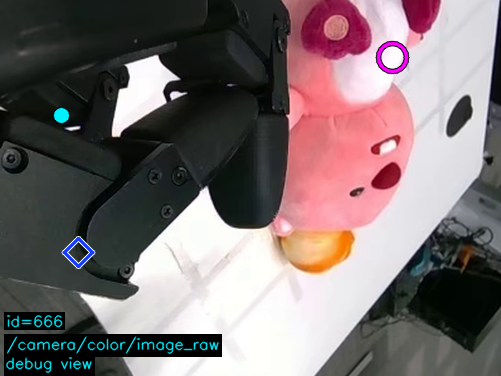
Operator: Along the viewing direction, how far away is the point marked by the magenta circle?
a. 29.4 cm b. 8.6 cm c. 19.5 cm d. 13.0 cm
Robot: a. 29.4 cm
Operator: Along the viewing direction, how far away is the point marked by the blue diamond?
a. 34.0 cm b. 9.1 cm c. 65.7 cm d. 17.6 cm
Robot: b. 9.1 cm
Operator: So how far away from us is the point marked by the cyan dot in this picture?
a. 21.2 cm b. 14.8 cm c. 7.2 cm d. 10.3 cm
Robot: d. 10.3 cm
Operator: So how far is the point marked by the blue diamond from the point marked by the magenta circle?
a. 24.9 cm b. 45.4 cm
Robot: a. 24.9 cm
